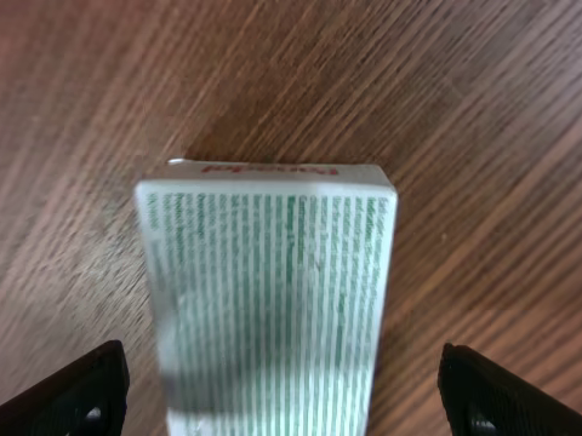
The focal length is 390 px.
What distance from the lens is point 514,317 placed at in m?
0.11

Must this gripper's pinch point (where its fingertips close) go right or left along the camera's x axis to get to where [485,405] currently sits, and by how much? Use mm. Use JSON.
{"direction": "right", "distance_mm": 37}

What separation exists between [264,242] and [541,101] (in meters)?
0.07

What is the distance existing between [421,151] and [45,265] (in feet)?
0.35

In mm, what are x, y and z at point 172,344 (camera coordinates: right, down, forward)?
(-26, 28, 88)

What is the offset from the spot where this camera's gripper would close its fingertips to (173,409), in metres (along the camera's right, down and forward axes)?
(-0.029, 0.012, 0.000)

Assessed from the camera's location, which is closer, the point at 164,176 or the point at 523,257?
the point at 164,176

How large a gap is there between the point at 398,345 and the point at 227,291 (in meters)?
0.06

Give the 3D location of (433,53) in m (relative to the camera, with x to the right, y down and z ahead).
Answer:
(0.033, -0.038, 0.091)

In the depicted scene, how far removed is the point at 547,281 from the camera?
4.30 inches

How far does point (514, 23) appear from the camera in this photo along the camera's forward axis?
88 millimetres

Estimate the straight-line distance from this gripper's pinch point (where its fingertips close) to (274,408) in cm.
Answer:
1.3

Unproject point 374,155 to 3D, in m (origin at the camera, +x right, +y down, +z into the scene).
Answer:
(0.021, -0.016, 0.099)

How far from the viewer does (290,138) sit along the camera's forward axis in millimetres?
98

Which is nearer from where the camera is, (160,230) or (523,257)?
(160,230)

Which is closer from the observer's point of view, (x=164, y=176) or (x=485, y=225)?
(x=164, y=176)

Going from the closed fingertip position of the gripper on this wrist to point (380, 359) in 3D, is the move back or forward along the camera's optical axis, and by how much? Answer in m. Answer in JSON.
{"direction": "forward", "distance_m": 0.025}

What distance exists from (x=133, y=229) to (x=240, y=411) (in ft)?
0.18

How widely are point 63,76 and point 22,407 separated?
0.241 feet

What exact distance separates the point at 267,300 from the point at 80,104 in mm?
67

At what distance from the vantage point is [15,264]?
11.2 cm

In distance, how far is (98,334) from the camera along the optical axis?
11.9cm

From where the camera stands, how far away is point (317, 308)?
85 mm

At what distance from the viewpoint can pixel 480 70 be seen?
0.09 meters

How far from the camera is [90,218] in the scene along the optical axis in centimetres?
10.7
